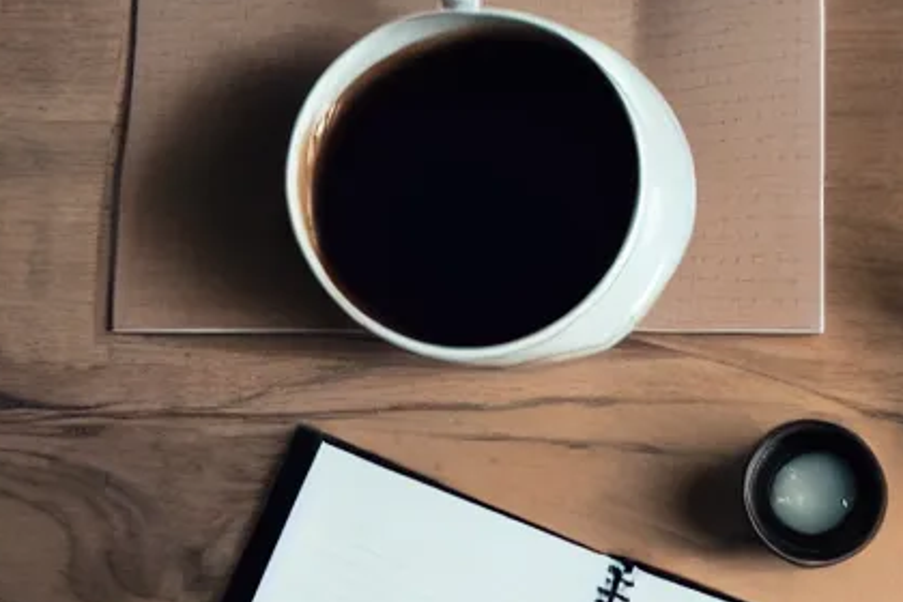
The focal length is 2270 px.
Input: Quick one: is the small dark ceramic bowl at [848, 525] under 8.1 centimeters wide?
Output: Yes.
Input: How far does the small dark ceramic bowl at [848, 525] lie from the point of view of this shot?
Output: Roughly 84 centimeters.
